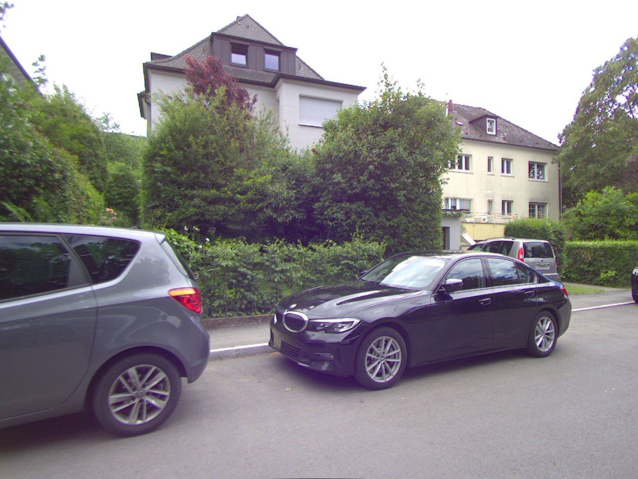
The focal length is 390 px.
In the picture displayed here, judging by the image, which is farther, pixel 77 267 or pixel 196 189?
pixel 196 189

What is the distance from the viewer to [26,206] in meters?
5.89

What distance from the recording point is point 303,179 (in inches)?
506

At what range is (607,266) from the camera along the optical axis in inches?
580

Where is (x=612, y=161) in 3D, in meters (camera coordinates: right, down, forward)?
(18.08, -4.62, 24.14)

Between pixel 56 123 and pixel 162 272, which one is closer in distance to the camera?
pixel 162 272

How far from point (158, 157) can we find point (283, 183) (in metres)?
3.67

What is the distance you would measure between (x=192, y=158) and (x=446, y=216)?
1052 cm

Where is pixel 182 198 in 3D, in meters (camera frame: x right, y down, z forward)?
(-3.91, -1.11, 11.30)

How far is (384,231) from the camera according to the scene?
12207 mm

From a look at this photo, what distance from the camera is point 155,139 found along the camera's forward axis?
441 inches

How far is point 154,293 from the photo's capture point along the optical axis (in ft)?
10.2

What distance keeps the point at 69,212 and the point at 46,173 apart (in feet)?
2.64

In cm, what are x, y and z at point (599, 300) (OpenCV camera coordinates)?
(746, 155, 1038)

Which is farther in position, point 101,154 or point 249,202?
point 101,154

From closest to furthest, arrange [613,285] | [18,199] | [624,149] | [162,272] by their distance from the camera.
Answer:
1. [162,272]
2. [18,199]
3. [613,285]
4. [624,149]

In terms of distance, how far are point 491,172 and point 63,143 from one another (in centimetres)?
2676

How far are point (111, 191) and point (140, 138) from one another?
498 inches

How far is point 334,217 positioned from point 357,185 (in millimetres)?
1186

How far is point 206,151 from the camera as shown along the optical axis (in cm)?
1255

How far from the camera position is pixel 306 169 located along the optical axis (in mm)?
13308

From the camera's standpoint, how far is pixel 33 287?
2713 mm

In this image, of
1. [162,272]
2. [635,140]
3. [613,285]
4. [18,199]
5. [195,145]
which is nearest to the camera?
[162,272]
